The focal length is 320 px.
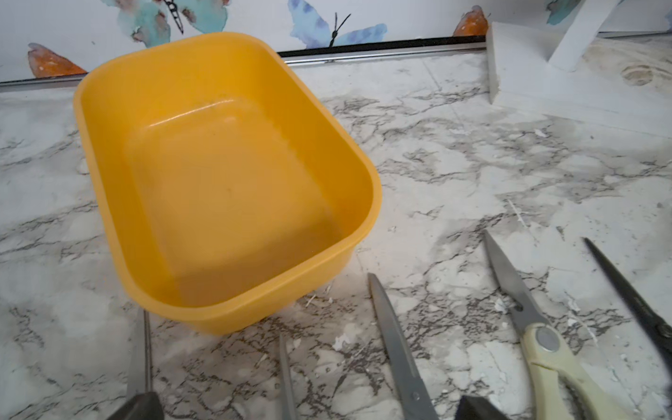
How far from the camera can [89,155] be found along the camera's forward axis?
0.645 feet

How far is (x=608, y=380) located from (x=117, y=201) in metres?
0.346

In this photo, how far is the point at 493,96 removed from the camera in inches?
14.88

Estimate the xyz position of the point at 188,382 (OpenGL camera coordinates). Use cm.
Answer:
(-9.4, -10.3, -18.6)

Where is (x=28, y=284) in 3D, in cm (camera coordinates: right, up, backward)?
(-22.6, -5.1, -20.8)

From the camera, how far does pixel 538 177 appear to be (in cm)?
32.0

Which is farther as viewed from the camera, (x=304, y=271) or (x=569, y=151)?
(x=569, y=151)

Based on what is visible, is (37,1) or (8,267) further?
(37,1)

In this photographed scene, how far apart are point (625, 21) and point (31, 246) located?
752 mm

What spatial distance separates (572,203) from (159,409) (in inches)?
13.61

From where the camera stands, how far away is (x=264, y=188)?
280 mm

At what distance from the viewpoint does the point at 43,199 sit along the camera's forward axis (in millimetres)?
251

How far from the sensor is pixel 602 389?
0.678 feet

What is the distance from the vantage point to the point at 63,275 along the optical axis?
215 mm

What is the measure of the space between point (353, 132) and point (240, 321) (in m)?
0.215

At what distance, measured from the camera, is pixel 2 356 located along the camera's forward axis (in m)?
0.180

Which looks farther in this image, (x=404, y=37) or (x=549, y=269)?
(x=404, y=37)
